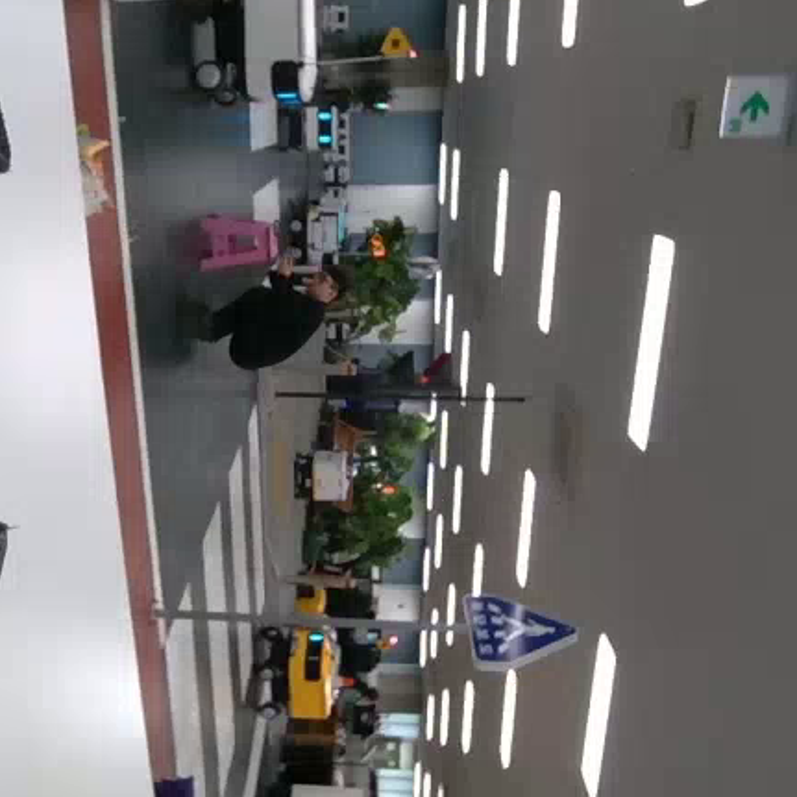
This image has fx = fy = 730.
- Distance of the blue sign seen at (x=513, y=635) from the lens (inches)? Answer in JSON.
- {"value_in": 132.1}
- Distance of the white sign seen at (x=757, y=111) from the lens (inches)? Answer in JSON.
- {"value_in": 109.7}
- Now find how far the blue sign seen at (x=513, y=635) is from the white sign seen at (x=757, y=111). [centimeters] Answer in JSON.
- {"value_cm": 245.0}
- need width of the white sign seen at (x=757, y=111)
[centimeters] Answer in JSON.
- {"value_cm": 24.6}
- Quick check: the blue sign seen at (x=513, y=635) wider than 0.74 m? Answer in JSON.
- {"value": false}
